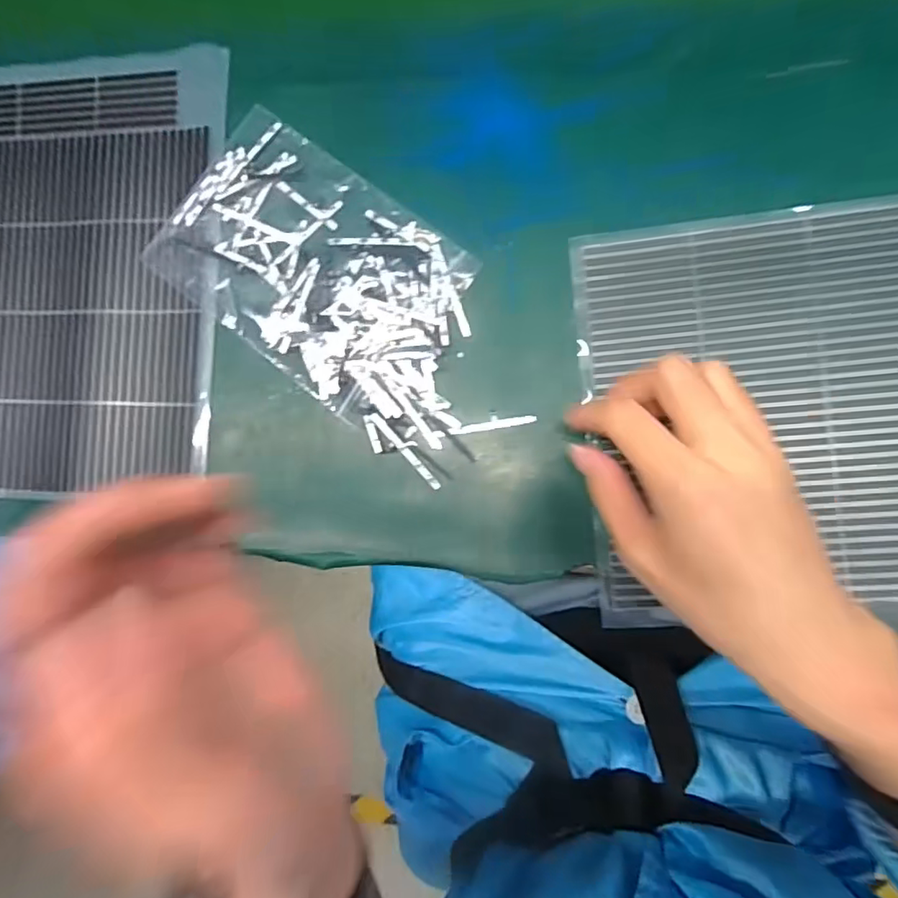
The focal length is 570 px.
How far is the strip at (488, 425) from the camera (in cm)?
34.1
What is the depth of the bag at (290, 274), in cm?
36.0
